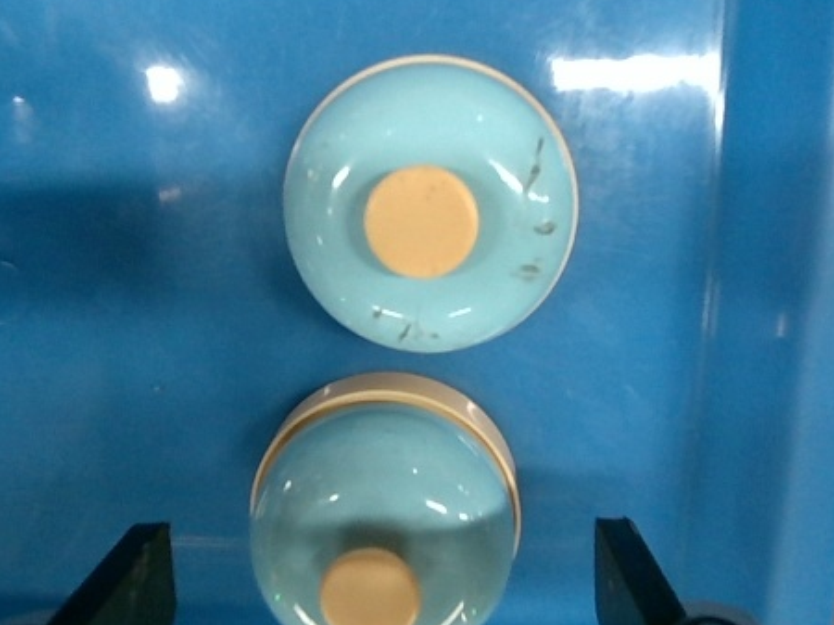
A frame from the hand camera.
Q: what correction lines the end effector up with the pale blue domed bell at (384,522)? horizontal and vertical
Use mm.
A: Right 1 mm; up 12 mm
